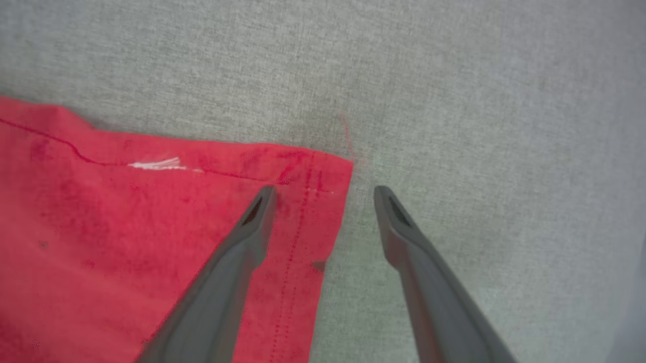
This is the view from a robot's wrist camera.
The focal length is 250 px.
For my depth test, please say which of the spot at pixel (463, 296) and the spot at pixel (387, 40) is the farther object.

spot at pixel (387, 40)

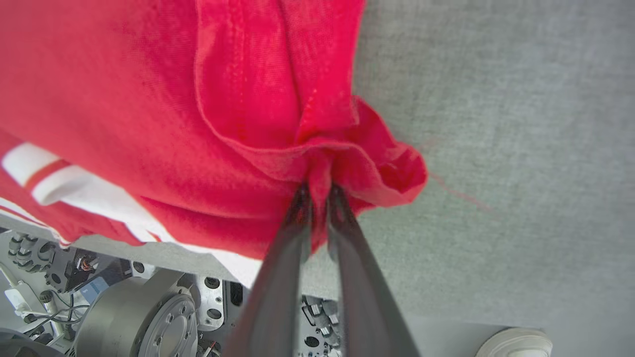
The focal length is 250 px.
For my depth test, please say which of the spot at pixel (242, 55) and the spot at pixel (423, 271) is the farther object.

spot at pixel (423, 271)

